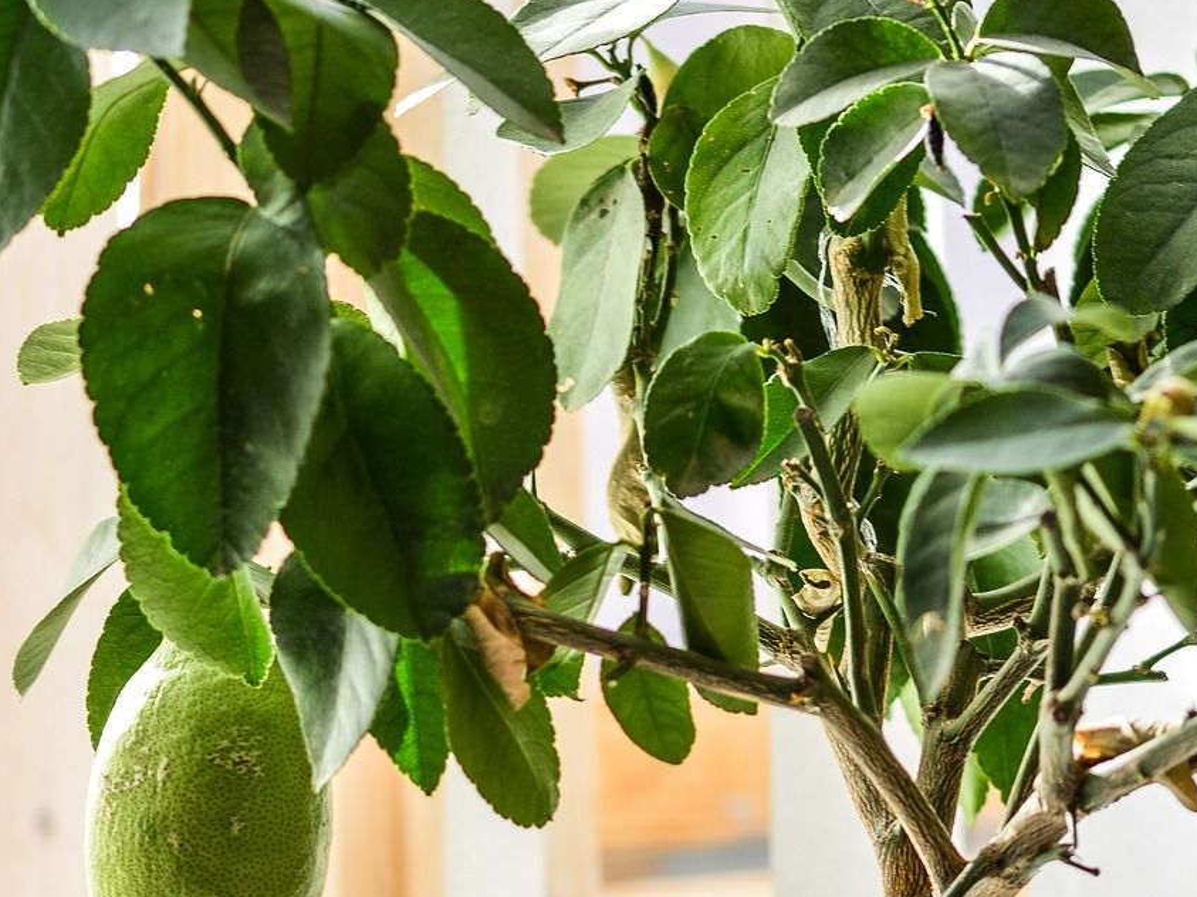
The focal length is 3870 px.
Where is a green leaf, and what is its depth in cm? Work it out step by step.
Location: (206, 369)
Edges: (200, 200), (217, 571)
Span in the image = sqrt((217 - 200)^2 + (571 - 200)^2) = 371 px
Physical span: about 7.0 cm
Depth = focal length * physical span / span in the image = 3870 * 7.0 / 371 = 73.0 cm
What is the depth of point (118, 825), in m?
0.83
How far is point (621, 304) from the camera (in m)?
0.95
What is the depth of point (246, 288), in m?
0.73
